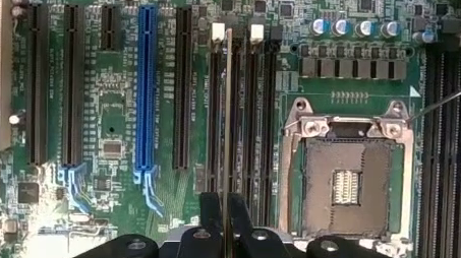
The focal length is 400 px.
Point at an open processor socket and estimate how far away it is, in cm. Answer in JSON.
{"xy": [346, 185], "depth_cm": 23.0}
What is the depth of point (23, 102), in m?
0.23
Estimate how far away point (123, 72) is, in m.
0.23
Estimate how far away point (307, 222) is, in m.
0.23
